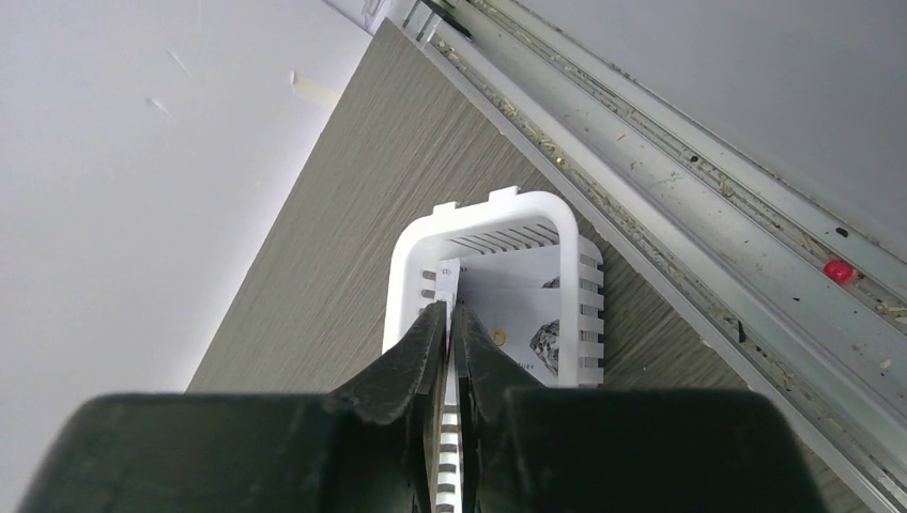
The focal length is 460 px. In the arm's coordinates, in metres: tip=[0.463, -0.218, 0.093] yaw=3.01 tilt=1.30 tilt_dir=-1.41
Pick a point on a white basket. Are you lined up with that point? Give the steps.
White basket: at (481, 214)
Spot straight below the gripper: (545, 328)
Offset right in the image: about -0.015 m
Offset up in the image: about 0.047 m
Image right, in the arm's axes = (cos(yaw), sin(yaw)) = (cos(3.01), sin(3.01)) = (-0.991, 0.131)
Image up, in the arm's axes = (-sin(yaw), cos(yaw)) = (-0.131, -0.991)
Move = offset right * image right + offset up * image up = -0.015 * (-0.991, 0.131) + 0.047 * (-0.131, -0.991) = (0.009, -0.049) m
New position = tip + move = (0.463, -0.218) + (0.009, -0.049) = (0.472, -0.267) m
Length of the move = sqrt(0.009^2 + (-0.049)^2) = 0.050 m
Lined up (within 0.02 m)? 0.050 >= 0.02, so no
